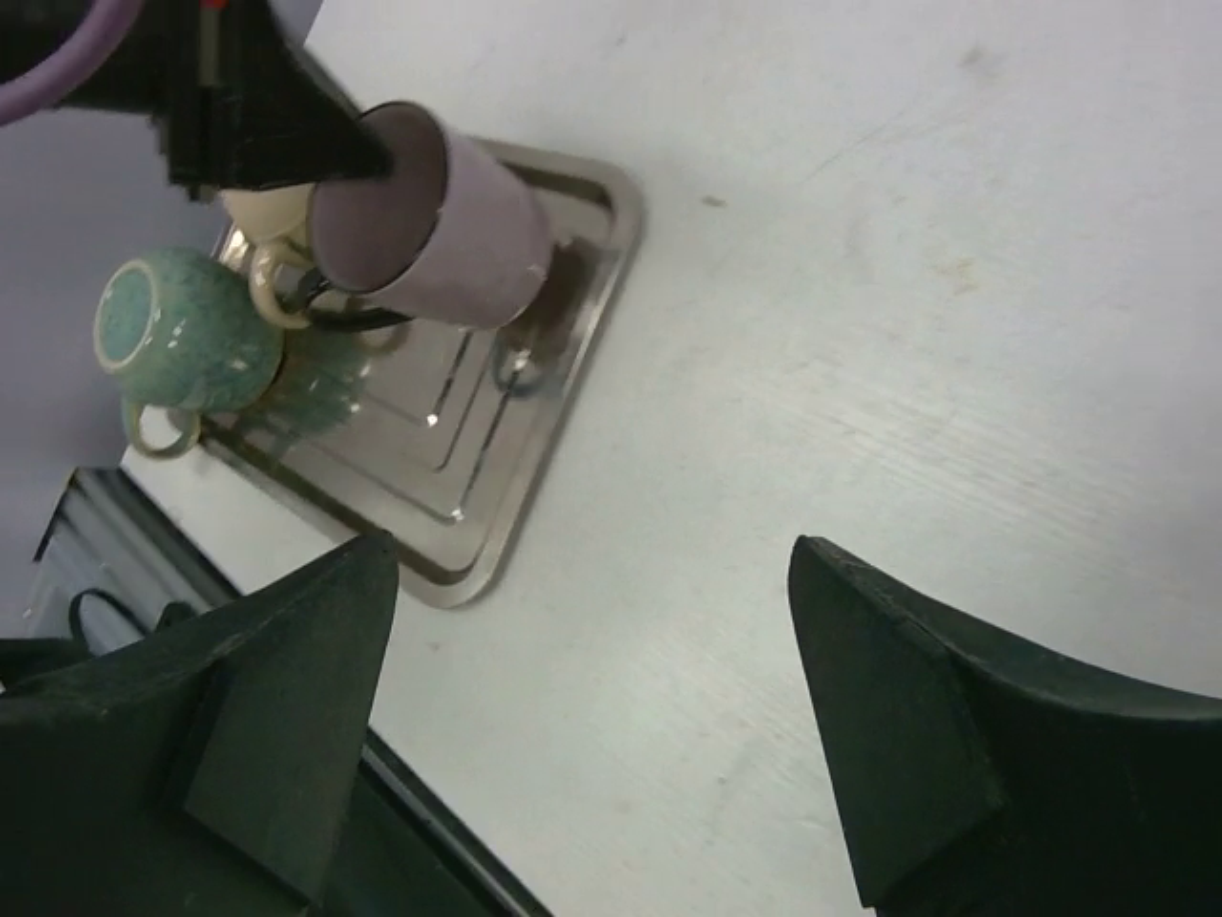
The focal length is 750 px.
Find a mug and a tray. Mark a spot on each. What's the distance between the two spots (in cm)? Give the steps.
Mug: at (180, 339), depth ≈ 45.7 cm
Tray: at (413, 430), depth ≈ 44.9 cm
Difference across the image ≈ 15.7 cm
Depth difference = 45.7 − 44.9 = 0.8 cm
Distance = √(difference across the image² + depth difference²) = √(15.7² + 0.8²) = 15.7 cm
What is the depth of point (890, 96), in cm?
34.0
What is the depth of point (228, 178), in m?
0.304
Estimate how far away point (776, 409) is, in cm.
34.3
